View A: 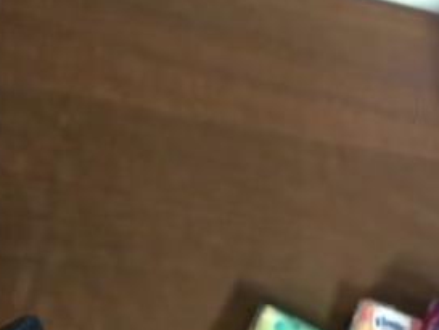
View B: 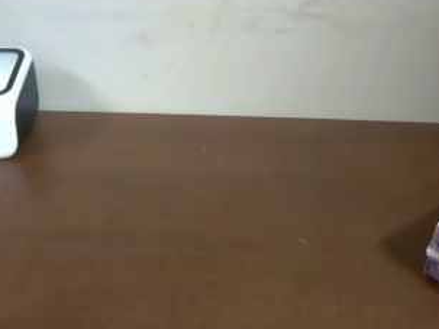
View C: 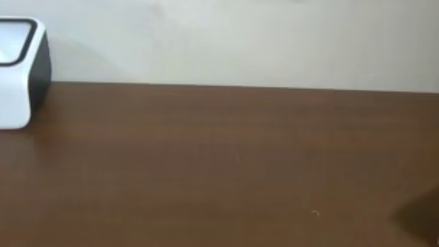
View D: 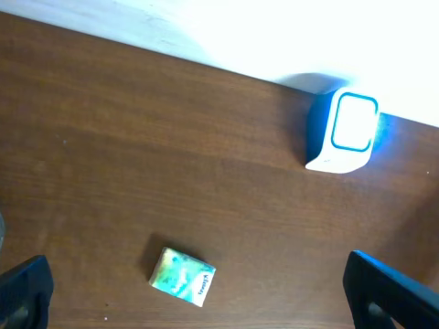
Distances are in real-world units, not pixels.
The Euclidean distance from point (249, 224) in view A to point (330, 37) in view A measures 7.4 inches.
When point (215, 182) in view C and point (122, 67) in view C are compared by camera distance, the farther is point (122, 67) in view C.
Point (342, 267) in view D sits 19.8 inches from the camera.
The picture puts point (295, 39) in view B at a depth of 23.1 inches.
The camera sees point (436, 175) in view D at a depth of 24.2 inches.
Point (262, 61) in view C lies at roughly 24.4 inches from the camera.
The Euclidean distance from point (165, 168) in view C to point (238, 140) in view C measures 3.6 inches.
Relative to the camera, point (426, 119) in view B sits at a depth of 25.0 inches.
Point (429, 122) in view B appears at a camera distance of 24.9 inches.
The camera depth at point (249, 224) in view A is 17.3 inches.
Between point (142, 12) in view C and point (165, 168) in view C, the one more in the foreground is point (165, 168) in view C.
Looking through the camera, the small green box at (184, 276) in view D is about 15.2 inches away.
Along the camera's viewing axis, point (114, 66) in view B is 23.8 inches out.
